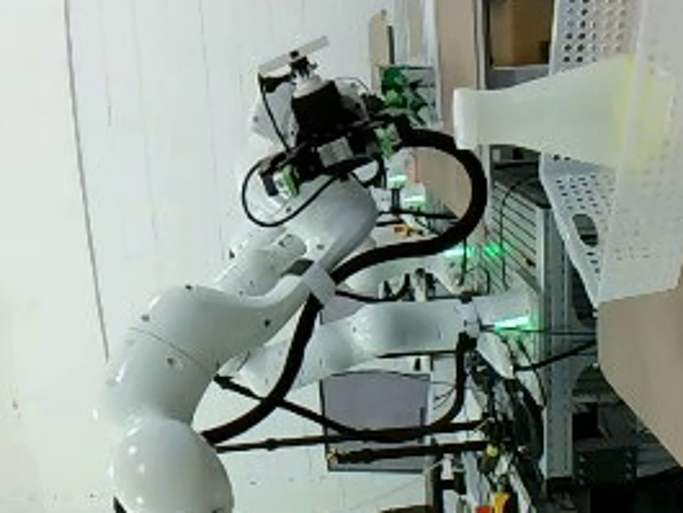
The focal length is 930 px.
Which is at a greater distance from the camera, the point at (x=45, y=37) or the basket at (x=676, y=58)? Write "missing" for anything that's not in the picture.
The point at (x=45, y=37)

